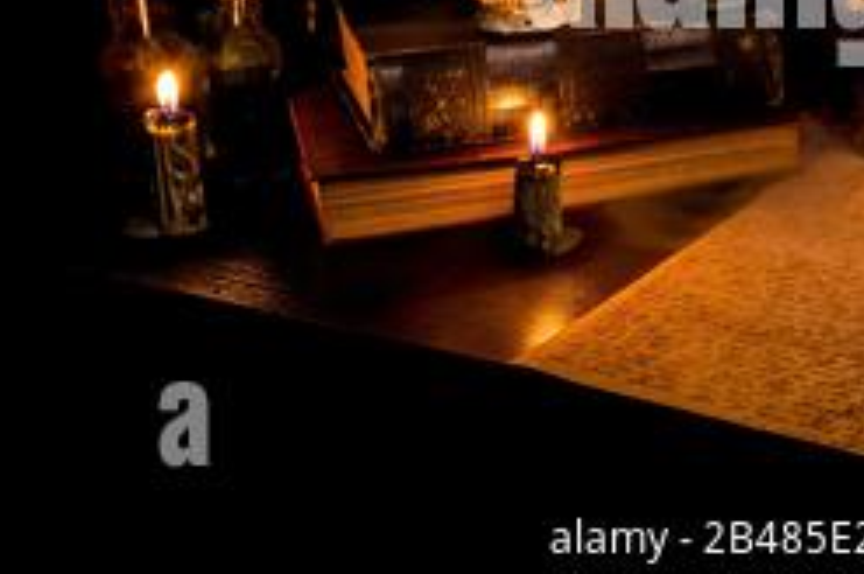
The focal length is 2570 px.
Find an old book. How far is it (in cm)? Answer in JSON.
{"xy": [491, 169], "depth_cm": 132.1}
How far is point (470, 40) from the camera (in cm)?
134.0
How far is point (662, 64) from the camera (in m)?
1.369
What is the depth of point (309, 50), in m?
1.522
